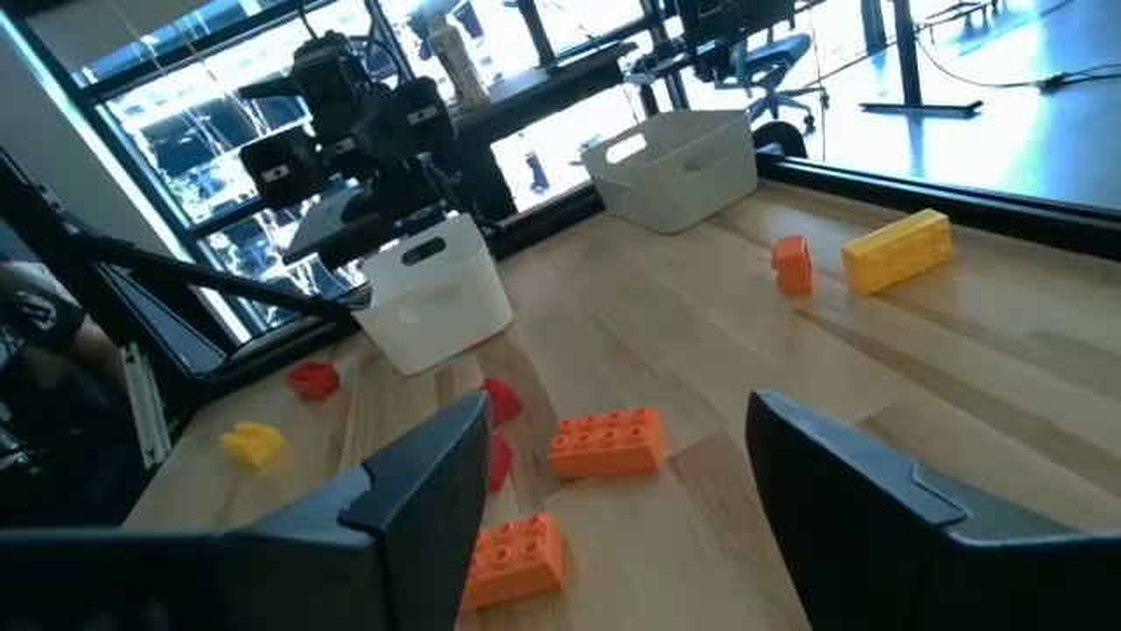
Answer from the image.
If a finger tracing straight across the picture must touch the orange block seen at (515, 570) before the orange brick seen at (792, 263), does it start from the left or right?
Left
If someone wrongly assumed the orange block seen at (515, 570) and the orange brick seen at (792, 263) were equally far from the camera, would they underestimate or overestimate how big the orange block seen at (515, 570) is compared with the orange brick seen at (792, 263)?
Overestimate
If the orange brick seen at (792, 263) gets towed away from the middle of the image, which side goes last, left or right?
Left
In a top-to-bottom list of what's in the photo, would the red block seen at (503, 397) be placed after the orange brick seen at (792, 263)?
Yes
